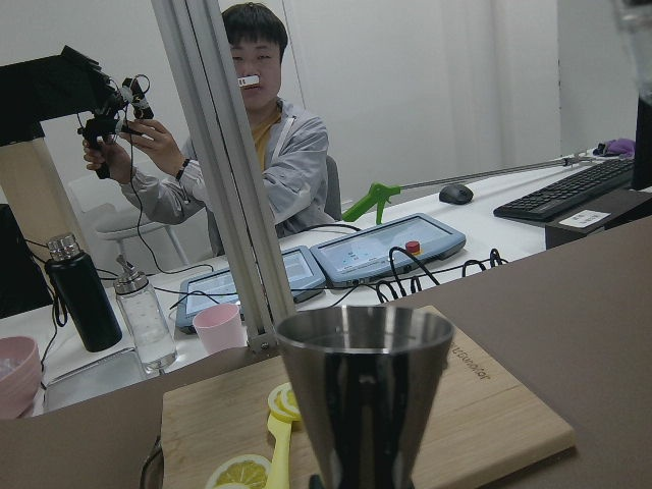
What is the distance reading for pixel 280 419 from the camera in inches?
16.98

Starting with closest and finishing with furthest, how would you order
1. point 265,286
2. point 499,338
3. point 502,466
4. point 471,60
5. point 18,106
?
point 502,466
point 499,338
point 265,286
point 18,106
point 471,60

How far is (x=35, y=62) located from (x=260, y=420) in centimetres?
90.9

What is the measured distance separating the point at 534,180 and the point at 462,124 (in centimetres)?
142.9

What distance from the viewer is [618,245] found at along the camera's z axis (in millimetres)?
663

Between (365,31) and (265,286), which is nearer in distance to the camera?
(265,286)

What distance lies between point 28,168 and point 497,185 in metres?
1.169

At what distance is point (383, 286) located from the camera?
0.879 m

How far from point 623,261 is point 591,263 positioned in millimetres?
38

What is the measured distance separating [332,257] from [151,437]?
1.978 feet

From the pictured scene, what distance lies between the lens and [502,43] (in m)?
2.237

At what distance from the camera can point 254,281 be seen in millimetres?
556

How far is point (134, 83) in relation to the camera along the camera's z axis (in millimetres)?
1072

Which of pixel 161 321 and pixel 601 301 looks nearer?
pixel 601 301

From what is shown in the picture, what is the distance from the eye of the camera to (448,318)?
0.579 meters

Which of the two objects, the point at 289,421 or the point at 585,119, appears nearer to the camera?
the point at 289,421

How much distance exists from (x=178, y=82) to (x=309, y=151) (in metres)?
0.824

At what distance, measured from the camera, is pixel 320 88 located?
245.3 centimetres

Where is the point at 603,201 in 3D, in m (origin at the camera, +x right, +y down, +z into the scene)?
(0.534, -0.089, 0.912)

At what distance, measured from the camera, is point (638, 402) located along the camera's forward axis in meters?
0.399

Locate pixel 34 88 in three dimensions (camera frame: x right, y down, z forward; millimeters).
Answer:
(-600, -327, 969)

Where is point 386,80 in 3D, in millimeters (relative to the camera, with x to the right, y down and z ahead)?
(321, -887, 2529)

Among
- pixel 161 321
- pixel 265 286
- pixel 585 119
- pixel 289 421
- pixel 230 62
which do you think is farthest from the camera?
pixel 585 119
